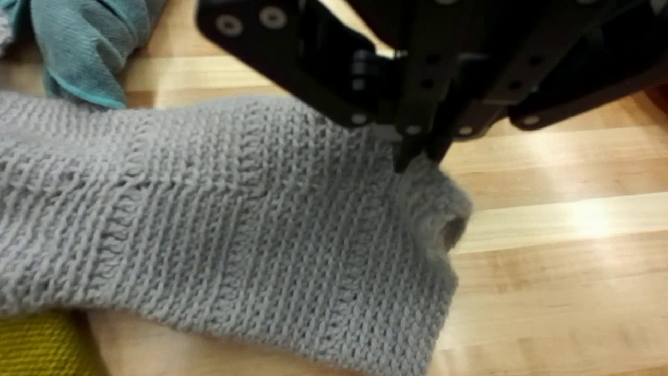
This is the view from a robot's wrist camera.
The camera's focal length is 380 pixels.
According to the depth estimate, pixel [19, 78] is 221 mm from the camera.
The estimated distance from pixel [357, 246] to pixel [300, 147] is 49 mm.
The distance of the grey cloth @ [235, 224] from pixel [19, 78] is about 170 mm.
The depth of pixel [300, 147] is 162 mm.
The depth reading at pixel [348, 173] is 162 mm.
